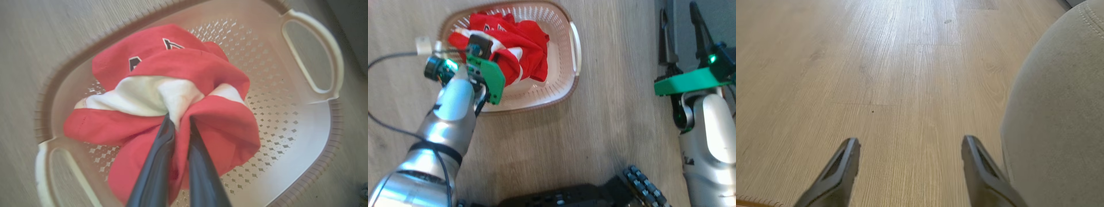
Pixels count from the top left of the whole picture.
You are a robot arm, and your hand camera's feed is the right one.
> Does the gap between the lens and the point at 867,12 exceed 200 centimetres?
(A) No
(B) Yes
(A)
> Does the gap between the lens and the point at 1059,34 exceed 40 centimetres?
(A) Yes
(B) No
(B)
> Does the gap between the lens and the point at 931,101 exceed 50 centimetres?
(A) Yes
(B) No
(A)
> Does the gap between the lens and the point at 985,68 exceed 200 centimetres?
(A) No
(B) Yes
(A)
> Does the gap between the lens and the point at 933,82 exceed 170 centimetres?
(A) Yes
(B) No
(B)
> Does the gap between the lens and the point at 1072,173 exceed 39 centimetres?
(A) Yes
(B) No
(B)
